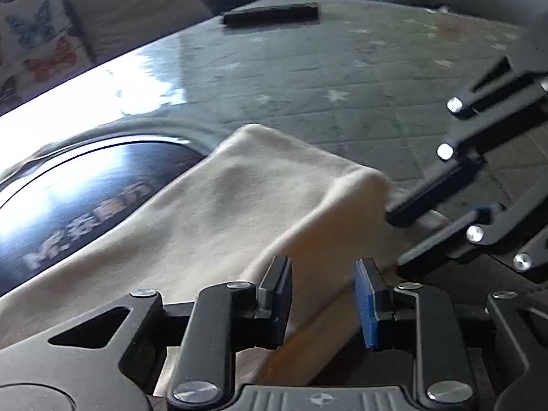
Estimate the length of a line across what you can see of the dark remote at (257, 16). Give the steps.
Actual span ≈ 16.1 cm
Endpoints: (221, 19), (319, 11)
Span in the image = √((319 - 221)² + (19 - 11)²) = 98 px
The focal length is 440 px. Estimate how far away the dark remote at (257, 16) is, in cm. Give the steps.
Depth = focal length · actual span / span in the image = 440 · 16.1 / 98 = 72.3 cm
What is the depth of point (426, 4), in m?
1.725
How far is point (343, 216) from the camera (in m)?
0.218
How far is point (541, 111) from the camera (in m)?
0.184
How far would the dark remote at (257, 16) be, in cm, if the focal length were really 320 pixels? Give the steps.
Depth = focal length · actual span / span in the image = 320 · 16.1 / 98 = 52.6 cm
